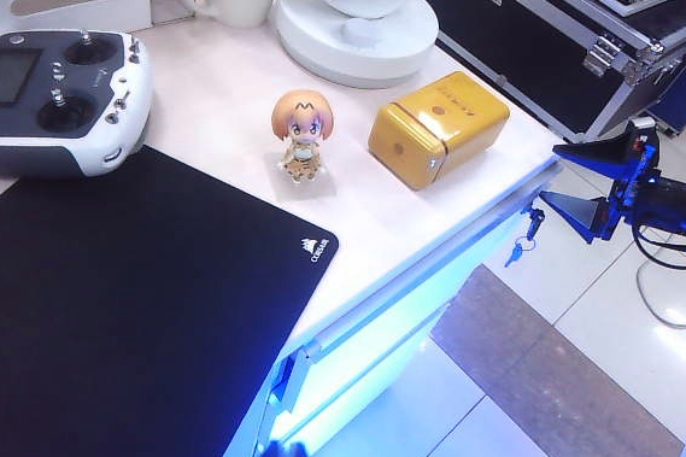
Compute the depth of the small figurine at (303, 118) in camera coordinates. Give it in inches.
About 18.7 inches.
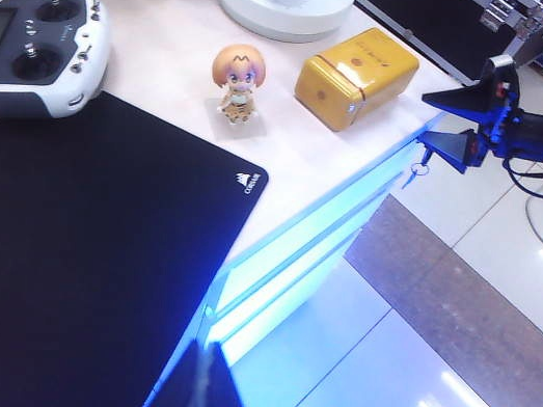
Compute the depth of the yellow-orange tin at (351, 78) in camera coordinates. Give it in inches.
About 21.3 inches.
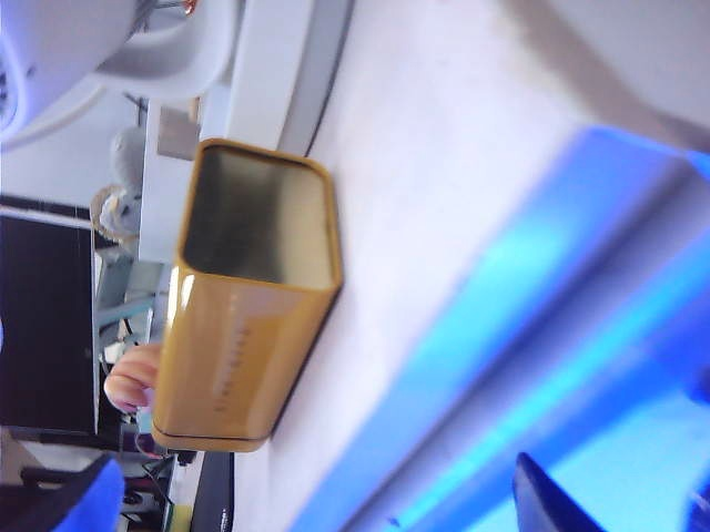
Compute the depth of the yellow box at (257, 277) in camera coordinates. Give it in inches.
About 7.0 inches.
